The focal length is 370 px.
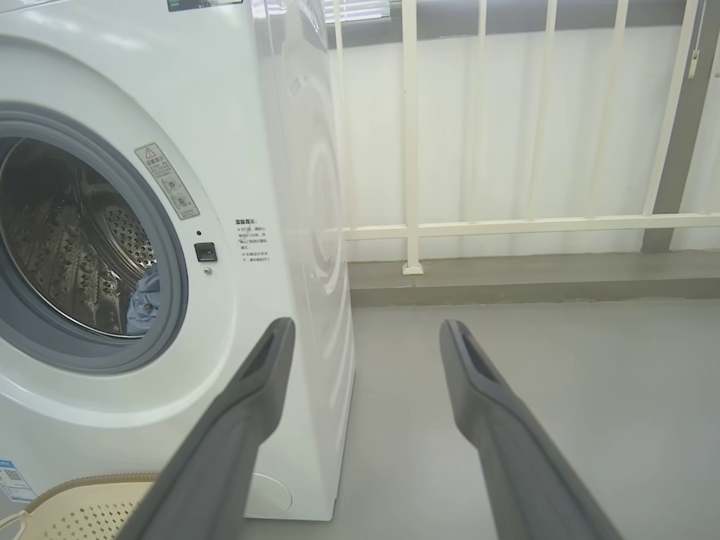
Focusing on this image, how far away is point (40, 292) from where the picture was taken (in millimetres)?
547

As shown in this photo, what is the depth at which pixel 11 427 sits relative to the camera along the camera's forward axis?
0.52 meters

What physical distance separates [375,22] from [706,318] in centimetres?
132.9

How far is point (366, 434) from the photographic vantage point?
742mm

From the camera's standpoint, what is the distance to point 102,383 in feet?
1.63

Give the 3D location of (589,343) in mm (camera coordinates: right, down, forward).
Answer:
(627, 201, 1001)

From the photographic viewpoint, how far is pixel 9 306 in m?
0.49

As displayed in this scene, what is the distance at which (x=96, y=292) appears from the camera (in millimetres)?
717

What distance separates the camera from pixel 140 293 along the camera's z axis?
1.845 ft

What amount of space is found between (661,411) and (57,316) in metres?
1.14

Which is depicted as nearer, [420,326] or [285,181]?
[285,181]

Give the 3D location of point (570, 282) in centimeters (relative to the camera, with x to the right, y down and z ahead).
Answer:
(67.4, 4.0, 119.1)

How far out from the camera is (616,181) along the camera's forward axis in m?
1.26

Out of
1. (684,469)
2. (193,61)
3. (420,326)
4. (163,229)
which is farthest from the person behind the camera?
(420,326)

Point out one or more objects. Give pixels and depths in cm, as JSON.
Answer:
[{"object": "white railing", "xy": [553, 221], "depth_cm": 128.6}]

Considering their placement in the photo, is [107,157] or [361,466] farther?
[361,466]

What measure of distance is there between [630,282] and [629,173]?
36.8 cm

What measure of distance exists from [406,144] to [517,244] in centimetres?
57.3
